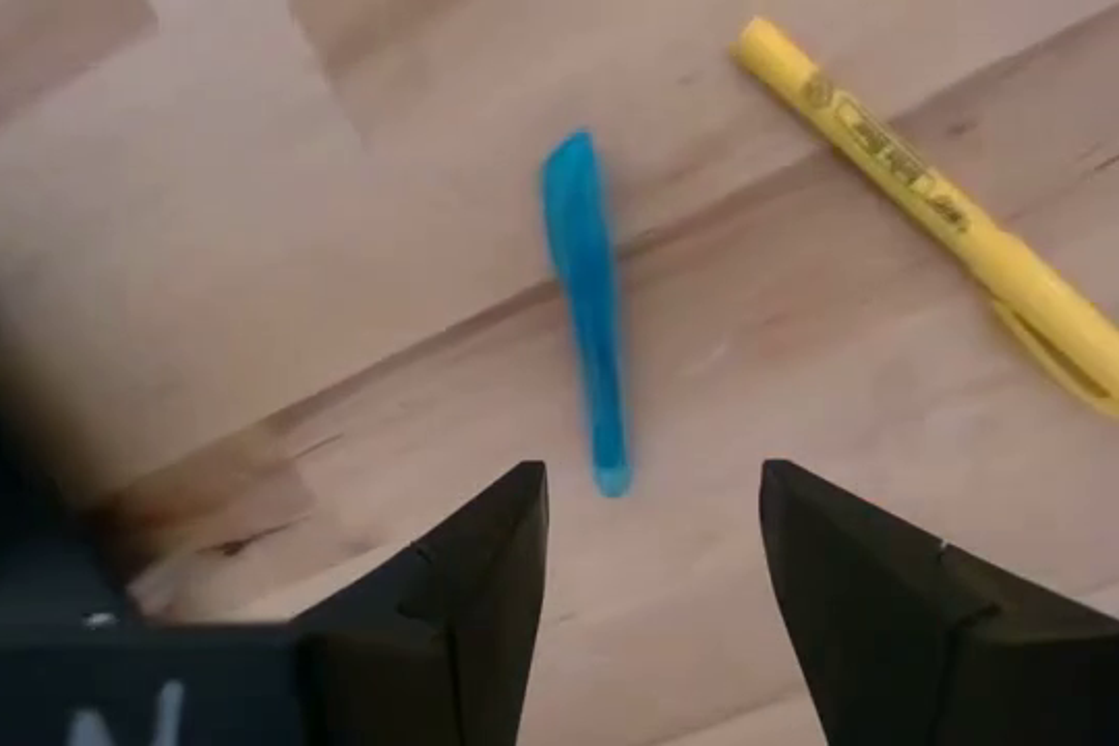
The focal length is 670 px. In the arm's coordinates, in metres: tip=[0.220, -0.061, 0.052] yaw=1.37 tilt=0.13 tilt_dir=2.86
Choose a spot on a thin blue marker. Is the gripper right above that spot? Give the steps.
Thin blue marker: at (589, 334)
Where the gripper would land: (636, 399)
Offset right in the picture: about -0.012 m
Offset up in the picture: about 0.018 m
Picture right, in the arm's axes = (cos(yaw), sin(yaw)) = (cos(1.37), sin(1.37)) = (0.199, 0.980)
Picture up, in the arm's axes = (-sin(yaw), cos(yaw)) = (-0.980, 0.199)
Move = offset right * picture right + offset up * picture up = -0.012 * (0.199, 0.980) + 0.018 * (-0.980, 0.199) = (-0.020, -0.008) m
Target = tip + move = (0.220, -0.061) + (-0.020, -0.008) = (0.200, -0.069) m
Distance to move = sqrt((-0.020)^2 + (-0.008)^2) = 0.022 m
Lined up (within 0.02 m)? 0.022 >= 0.02, so no
